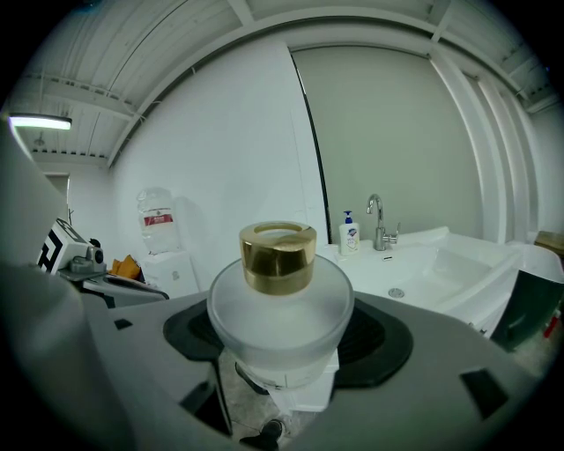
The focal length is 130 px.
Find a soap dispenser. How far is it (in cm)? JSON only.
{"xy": [348, 235], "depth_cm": 54.1}
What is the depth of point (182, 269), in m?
0.797
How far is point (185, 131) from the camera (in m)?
0.820
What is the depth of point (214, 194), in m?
0.788
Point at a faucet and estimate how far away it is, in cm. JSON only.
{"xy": [379, 223], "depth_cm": 52.9}
